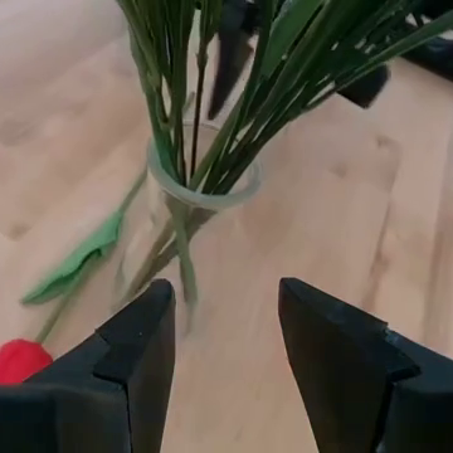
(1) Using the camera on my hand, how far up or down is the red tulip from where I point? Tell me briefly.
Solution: 8.2cm down.
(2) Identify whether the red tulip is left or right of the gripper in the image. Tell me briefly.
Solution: Left, judging by the image.
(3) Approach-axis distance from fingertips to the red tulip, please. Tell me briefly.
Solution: Roughly 8.2cm.
